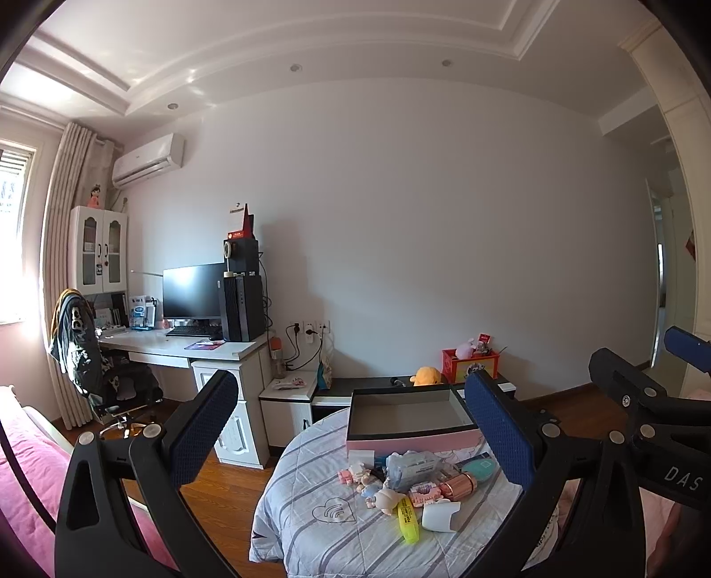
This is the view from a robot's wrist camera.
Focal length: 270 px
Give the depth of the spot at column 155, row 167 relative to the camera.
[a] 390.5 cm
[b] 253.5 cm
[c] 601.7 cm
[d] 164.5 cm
[d]
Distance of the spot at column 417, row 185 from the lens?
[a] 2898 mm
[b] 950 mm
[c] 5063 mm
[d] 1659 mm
[d]
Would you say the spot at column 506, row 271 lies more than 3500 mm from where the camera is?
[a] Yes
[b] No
[b]
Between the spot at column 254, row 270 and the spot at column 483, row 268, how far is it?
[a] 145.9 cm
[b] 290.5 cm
[a]
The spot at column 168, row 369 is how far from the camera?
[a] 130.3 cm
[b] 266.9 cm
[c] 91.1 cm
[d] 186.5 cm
[d]
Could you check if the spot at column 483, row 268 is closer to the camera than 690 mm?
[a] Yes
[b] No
[b]
